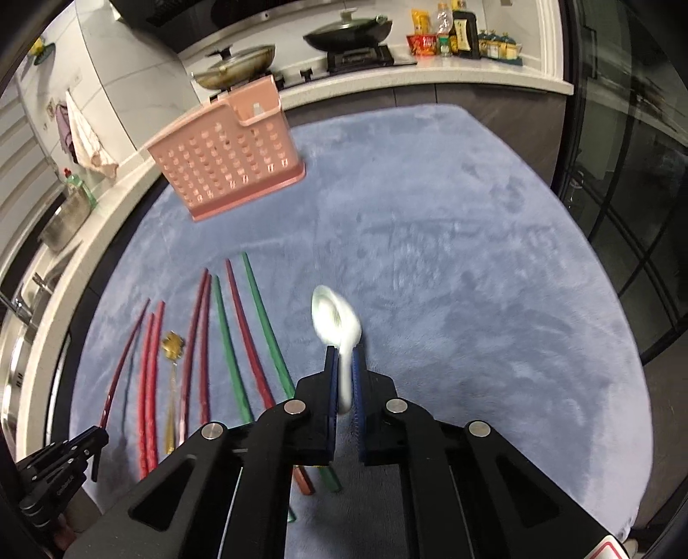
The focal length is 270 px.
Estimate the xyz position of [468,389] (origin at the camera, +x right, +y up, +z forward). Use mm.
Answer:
(78, -64, 148)

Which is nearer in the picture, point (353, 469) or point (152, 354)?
point (353, 469)

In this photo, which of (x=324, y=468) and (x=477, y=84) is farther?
(x=477, y=84)

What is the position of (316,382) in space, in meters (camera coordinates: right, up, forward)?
(-0.010, -0.031, 0.084)

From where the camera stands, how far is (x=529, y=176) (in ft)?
0.824

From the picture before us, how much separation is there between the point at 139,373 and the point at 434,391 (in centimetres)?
28.7

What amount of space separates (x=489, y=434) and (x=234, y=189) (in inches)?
14.52

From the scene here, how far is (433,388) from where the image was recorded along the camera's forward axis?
15.6 centimetres

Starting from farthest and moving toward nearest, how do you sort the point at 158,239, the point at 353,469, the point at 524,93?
the point at 524,93 → the point at 158,239 → the point at 353,469

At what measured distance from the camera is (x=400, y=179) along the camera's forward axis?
0.286 meters

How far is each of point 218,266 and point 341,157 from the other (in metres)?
0.224

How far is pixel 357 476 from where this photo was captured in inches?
5.25

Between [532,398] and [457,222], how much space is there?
0.547ft

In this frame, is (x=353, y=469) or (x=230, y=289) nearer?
(x=353, y=469)

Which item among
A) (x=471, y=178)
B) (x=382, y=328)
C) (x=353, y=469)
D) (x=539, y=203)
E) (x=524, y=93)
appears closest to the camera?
(x=353, y=469)

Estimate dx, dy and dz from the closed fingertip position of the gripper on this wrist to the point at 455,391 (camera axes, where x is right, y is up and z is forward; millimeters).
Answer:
(69, -28, 21)

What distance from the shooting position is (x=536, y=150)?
2.183 ft

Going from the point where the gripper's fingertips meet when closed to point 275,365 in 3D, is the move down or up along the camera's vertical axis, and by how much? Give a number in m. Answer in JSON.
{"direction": "down", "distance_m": 0.020}

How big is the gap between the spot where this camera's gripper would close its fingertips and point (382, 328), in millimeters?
65

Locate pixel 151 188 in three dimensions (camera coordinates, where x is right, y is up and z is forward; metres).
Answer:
(-0.524, 0.274, 0.541)

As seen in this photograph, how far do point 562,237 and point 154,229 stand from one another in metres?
0.600

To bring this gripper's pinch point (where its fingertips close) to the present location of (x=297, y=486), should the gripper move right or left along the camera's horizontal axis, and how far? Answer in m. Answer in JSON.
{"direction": "left", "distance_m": 0.032}

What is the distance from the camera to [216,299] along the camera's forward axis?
0.245 metres

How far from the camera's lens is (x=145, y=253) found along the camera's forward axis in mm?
348

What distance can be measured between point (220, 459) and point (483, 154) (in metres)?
0.393

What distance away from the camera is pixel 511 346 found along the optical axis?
6.11 inches

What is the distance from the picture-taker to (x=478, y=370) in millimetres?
153
